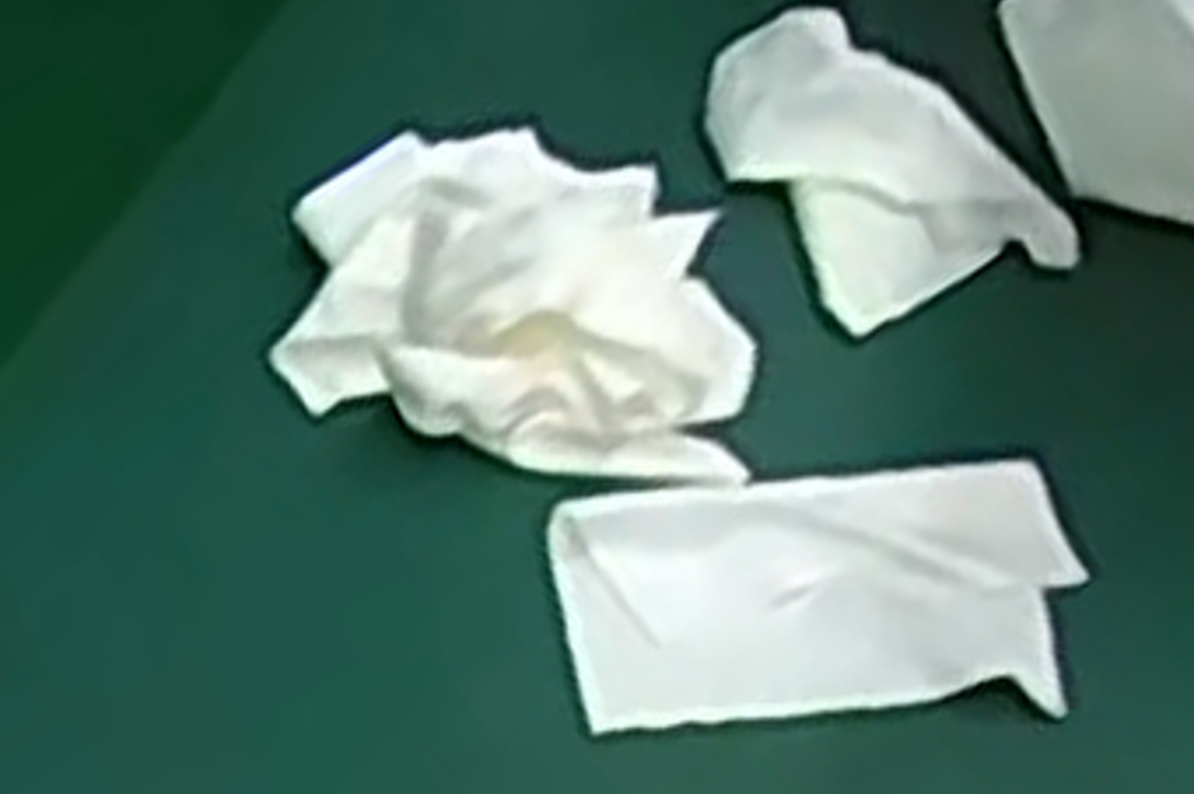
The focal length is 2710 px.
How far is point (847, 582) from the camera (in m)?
0.508
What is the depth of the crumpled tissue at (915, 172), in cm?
58.2
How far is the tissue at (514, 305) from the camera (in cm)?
54.5
